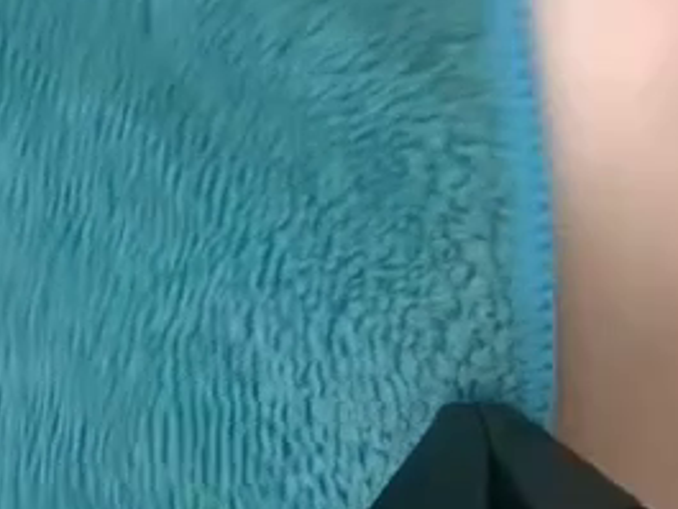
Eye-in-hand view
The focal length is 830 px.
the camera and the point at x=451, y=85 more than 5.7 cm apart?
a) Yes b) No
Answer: a) Yes
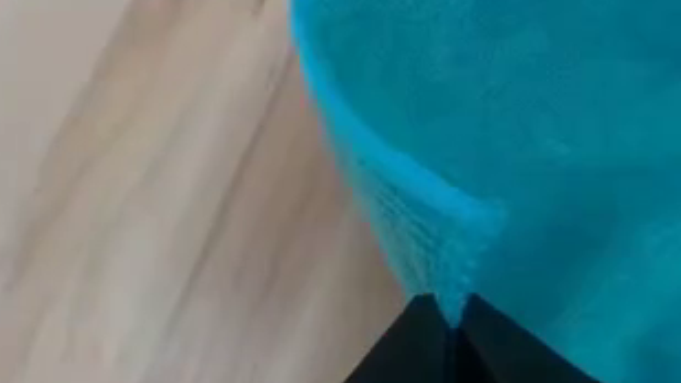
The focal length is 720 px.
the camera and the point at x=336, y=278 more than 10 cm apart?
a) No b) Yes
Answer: b) Yes
